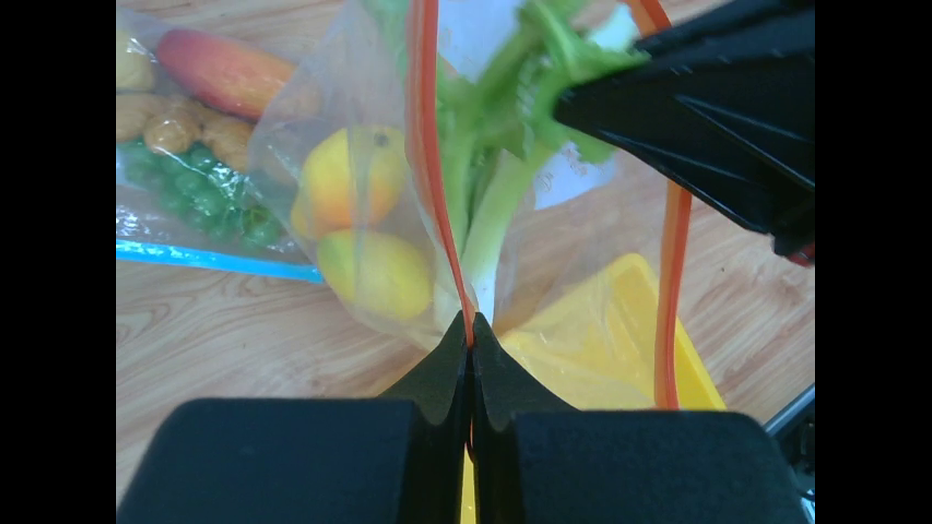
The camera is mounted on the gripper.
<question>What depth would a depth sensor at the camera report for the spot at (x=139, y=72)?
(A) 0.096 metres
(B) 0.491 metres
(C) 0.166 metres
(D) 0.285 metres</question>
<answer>(D)</answer>
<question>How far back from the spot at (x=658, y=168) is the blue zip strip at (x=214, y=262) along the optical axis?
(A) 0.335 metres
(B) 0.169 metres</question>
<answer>(B)</answer>
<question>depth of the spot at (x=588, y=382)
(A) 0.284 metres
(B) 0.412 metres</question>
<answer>(B)</answer>
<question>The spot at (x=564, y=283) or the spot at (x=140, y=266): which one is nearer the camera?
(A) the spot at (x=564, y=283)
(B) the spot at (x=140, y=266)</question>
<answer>(B)</answer>
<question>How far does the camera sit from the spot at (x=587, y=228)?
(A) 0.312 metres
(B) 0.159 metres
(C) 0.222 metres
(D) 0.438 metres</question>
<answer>(D)</answer>
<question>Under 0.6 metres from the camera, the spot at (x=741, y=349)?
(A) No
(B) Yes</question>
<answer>(B)</answer>
